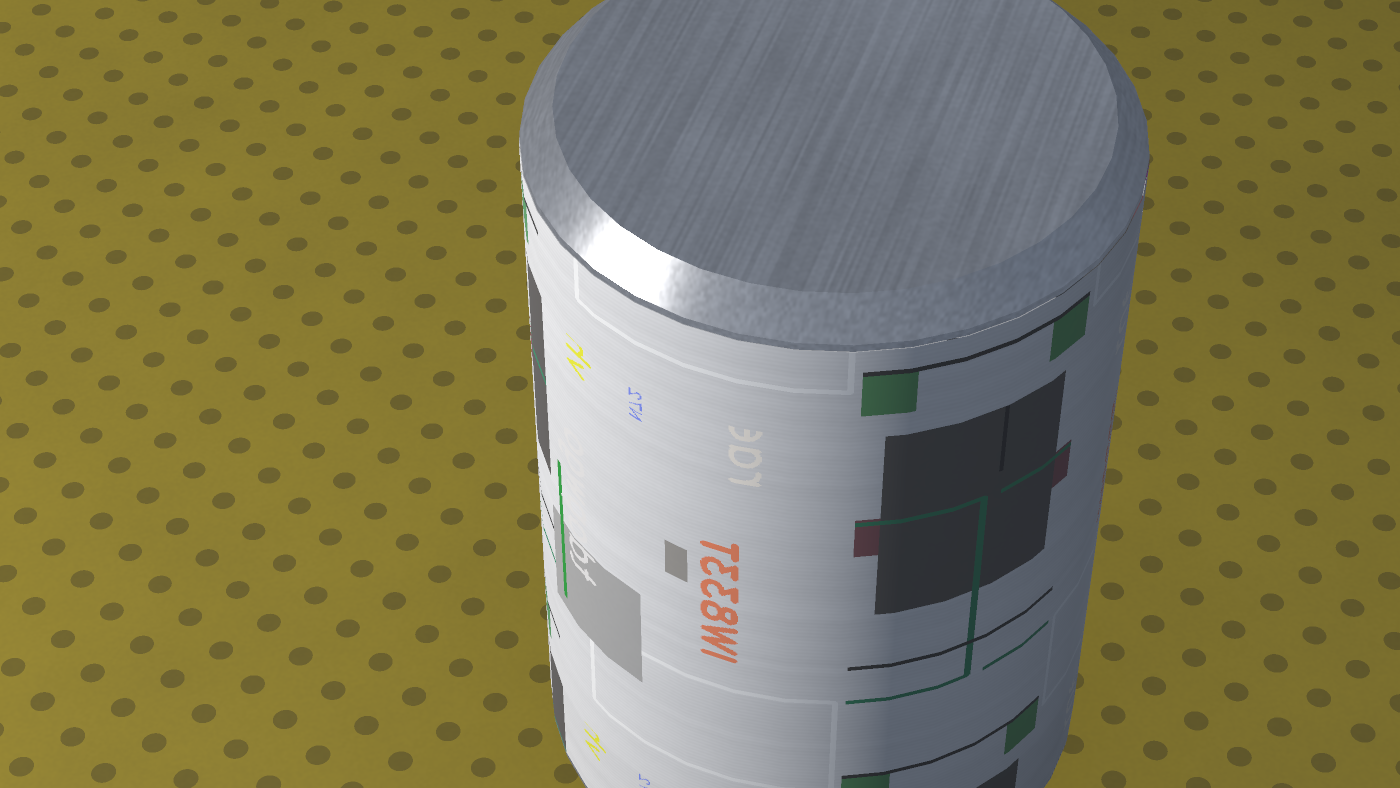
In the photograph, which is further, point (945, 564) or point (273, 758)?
point (273, 758)

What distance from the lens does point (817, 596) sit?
0.35 meters

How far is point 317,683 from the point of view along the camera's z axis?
0.42 metres

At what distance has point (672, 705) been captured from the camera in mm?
369

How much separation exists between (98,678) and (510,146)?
0.13 m

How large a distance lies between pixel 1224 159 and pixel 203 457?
0.597ft

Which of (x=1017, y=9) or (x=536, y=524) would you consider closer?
(x=1017, y=9)

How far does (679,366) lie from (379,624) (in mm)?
118

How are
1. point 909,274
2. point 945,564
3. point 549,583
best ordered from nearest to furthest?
point 909,274 → point 945,564 → point 549,583

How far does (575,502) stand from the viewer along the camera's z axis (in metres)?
0.36

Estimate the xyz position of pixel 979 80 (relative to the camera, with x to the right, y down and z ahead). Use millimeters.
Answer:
(33, -37, 343)

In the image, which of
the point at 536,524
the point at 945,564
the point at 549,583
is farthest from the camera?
the point at 536,524

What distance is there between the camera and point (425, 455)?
452 mm

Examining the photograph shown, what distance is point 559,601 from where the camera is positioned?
0.38 m

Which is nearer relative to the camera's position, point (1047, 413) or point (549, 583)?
point (1047, 413)

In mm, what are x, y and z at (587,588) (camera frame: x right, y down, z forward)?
(-14, 25, 369)

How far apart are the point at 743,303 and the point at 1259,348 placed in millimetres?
173

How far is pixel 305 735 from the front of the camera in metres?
0.41

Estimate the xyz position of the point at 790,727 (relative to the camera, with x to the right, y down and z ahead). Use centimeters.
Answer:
(1.1, 4.2, 36.4)

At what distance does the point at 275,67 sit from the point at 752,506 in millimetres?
213

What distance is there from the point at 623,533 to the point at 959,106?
6.5 centimetres

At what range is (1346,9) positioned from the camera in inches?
20.93

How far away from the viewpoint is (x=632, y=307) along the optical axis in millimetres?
324
